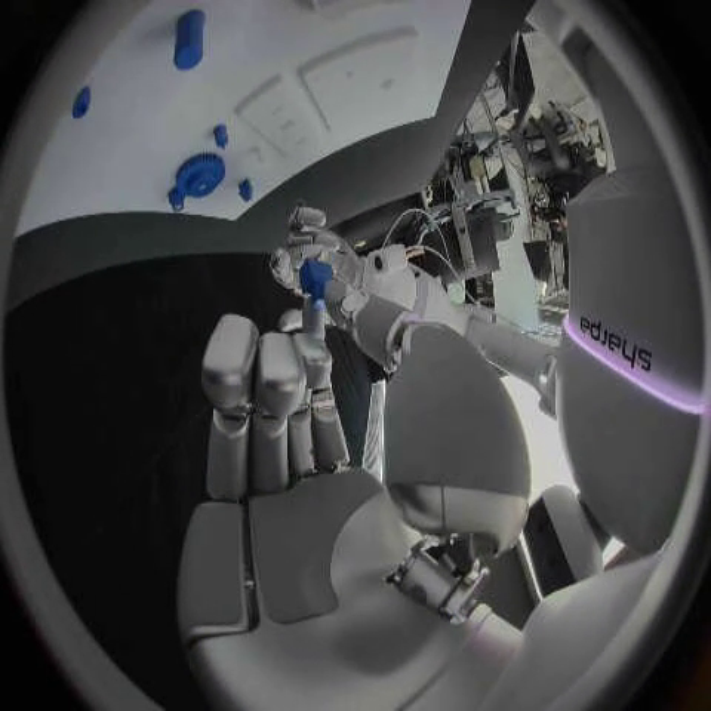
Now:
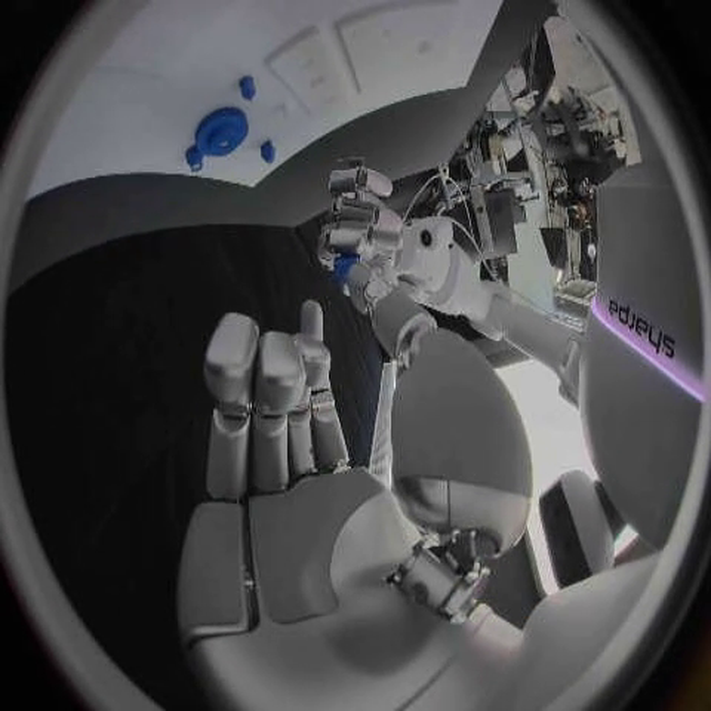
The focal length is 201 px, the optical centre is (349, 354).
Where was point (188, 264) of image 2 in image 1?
[176, 288]
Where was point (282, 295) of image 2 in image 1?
[268, 318]
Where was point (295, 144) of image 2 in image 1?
[271, 182]
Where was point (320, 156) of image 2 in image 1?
[298, 190]
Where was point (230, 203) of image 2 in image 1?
[213, 235]
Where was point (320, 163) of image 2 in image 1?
[298, 196]
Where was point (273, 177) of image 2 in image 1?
[252, 211]
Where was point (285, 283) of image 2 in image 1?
[271, 306]
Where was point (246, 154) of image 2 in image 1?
[225, 193]
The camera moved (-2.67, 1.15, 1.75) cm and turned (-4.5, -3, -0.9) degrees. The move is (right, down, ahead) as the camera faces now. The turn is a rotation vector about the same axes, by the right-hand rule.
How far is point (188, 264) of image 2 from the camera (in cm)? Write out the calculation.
In image 1: (176, 288)
Lens distortion: too large to triangulate
Depth by eye ≈ 56.3 cm
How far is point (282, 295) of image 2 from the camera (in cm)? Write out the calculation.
In image 1: (268, 318)
Lens distortion: too large to triangulate
Depth by eye ≈ 119.8 cm
